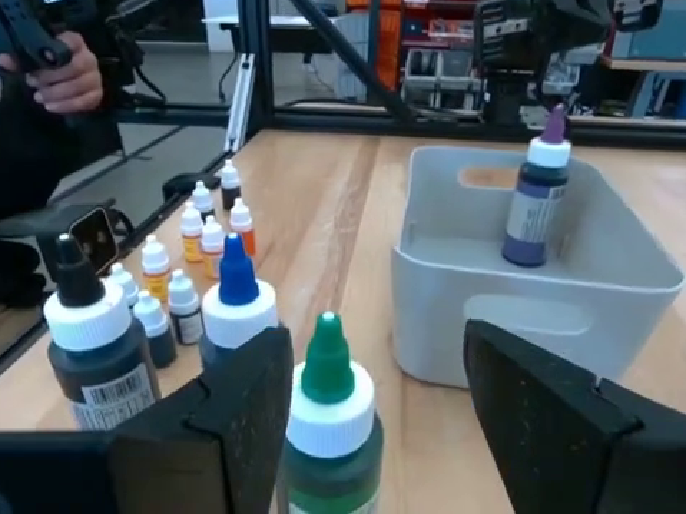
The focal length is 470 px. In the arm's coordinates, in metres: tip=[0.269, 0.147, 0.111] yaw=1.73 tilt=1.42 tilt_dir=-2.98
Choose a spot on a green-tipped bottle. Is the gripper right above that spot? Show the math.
Green-tipped bottle: at (335, 434)
Where the gripper would land: (379, 473)
Offset right in the picture ≈ -0.011 m
Offset up in the picture ≈ 0.000 m
Picture right, in the arm's axes = (cos(yaw), sin(yaw)) = (cos(1.73), sin(1.73)) = (-0.159, 0.987)
Picture up, in the arm's axes = (-sin(yaw), cos(yaw)) = (-0.987, -0.159)
Move = offset right · picture right + offset up · picture up = -0.011 · (-0.159, 0.987) + 0.000 · (-0.987, -0.159) = (0.002, -0.011) m
Goal = tip + move = (0.269, 0.147) + (0.002, -0.011) = (0.271, 0.136) m
Length of the move = √(0.002² + (-0.011)²) = 0.011 m
Lined up (within 0.02 m)? 0.011 < 0.02, so yes
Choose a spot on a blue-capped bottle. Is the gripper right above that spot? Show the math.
Blue-capped bottle: at (239, 299)
Where the gripper would land: (379, 473)
Offset right in the picture ≈ -0.045 m
Offset up in the picture ≈ 0.052 m
Picture right, in the arm's axes = (cos(yaw), sin(yaw)) = (cos(1.73), sin(1.73)) = (-0.159, 0.987)
Picture up, in the arm's axes = (-sin(yaw), cos(yaw)) = (-0.987, -0.159)
Move = offset right · picture right + offset up · picture up = -0.045 · (-0.159, 0.987) + 0.052 · (-0.987, -0.159) = (-0.044, -0.053) m
Goal = tip + move = (0.269, 0.147) + (-0.044, -0.053) = (0.225, 0.094) m
Length of the move = √((-0.044)² + (-0.053)²) = 0.069 m
Lined up (within 0.02 m)? 0.069 ≥ 0.02, so no
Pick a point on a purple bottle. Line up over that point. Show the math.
Purple bottle: at (542, 176)
Where the gripper would land: (379, 473)
Offset right in the picture ≈ 0.137 m
Offset up in the picture ≈ 0.233 m
Picture right, in the arm's axes = (cos(yaw), sin(yaw)) = (cos(1.73), sin(1.73)) = (-0.159, 0.987)
Picture up, in the arm's axes = (-sin(yaw), cos(yaw)) = (-0.987, -0.159)
Move = offset right · picture right + offset up · picture up = 0.137 · (-0.159, 0.987) + 0.233 · (-0.987, -0.159) = (-0.252, 0.098) m
Goal = tip + move = (0.269, 0.147) + (-0.252, 0.098) = (0.017, 0.245) m
Length of the move = √((-0.252)² + 0.098²) = 0.270 m
Lined up before the move (within 0.02 m)? 0.270 ≥ 0.02, so no
